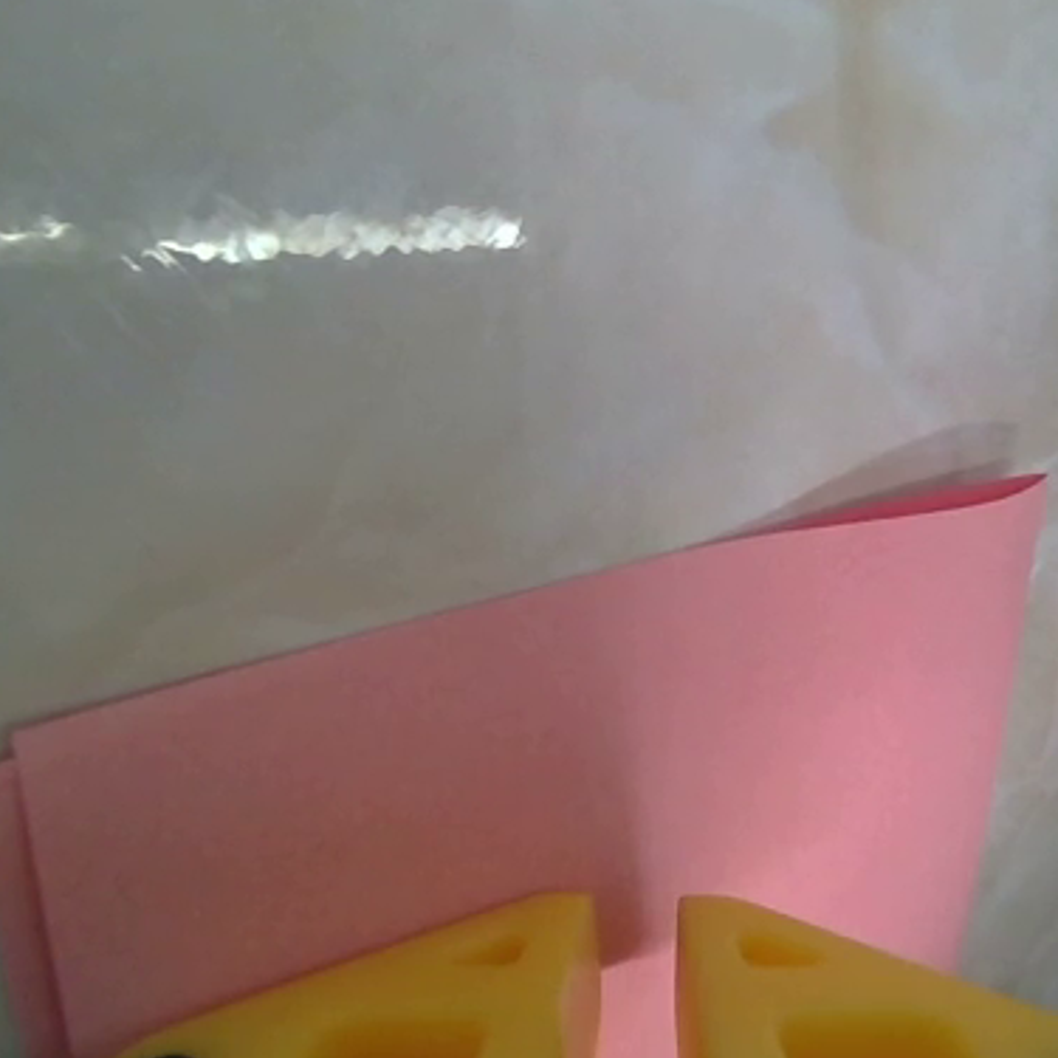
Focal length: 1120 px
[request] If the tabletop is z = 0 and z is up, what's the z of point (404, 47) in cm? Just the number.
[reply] 0.0
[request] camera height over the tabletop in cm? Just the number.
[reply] 6.1
